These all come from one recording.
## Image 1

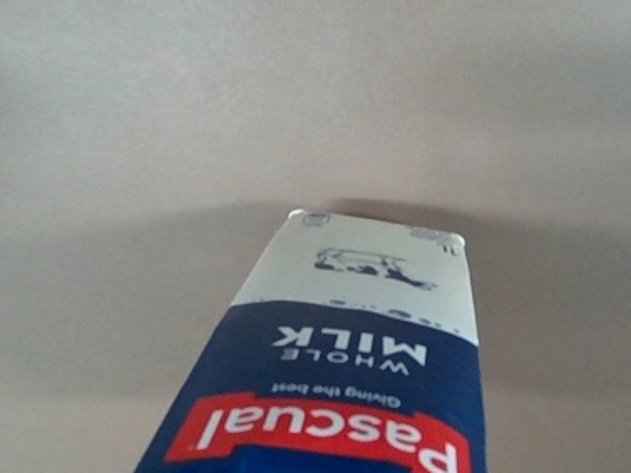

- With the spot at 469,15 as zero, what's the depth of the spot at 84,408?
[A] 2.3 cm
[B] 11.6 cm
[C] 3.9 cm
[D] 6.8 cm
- [D] 6.8 cm
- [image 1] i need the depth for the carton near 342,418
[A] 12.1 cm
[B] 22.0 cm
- [A] 12.1 cm
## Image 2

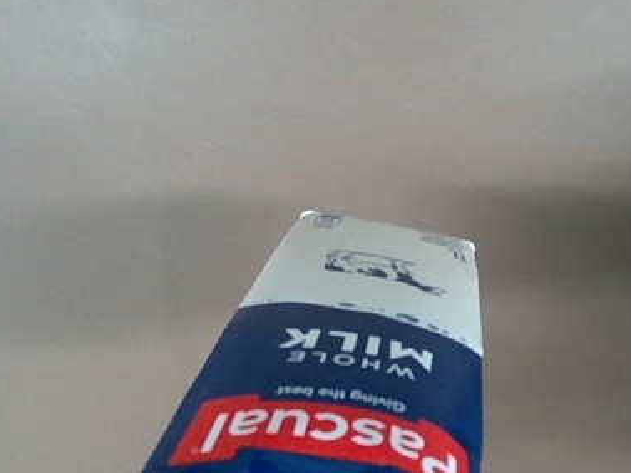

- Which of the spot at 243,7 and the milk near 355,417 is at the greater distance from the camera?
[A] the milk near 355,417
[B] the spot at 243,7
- [B] the spot at 243,7
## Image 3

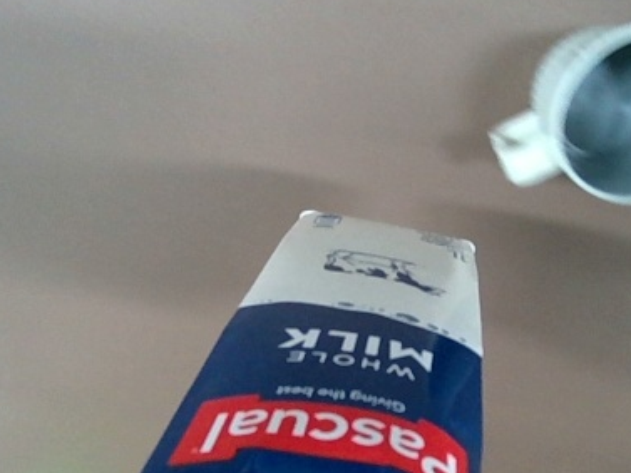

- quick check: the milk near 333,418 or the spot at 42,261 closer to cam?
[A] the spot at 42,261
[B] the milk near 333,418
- [B] the milk near 333,418
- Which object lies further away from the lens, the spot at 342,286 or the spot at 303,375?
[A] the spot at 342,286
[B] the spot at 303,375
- [A] the spot at 342,286
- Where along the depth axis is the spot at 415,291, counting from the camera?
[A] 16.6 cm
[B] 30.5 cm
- [A] 16.6 cm
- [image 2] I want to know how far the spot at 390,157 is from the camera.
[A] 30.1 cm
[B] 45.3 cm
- [B] 45.3 cm
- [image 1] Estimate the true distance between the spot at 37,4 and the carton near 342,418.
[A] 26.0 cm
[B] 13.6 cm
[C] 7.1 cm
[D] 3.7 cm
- [A] 26.0 cm
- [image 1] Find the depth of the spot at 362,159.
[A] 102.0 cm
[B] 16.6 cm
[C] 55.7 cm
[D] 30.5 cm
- [D] 30.5 cm
